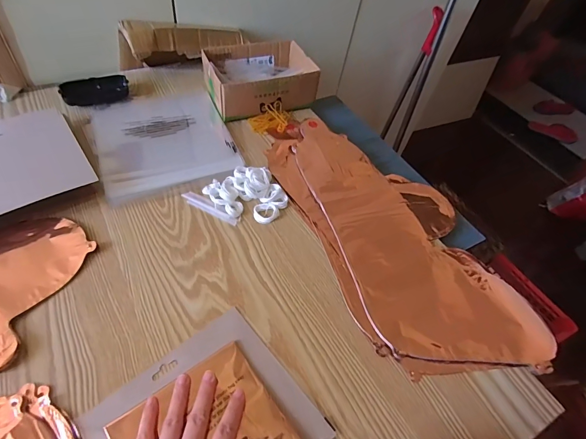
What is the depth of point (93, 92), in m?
0.592
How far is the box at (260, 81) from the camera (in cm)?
64.4
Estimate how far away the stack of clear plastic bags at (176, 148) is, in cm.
56.9
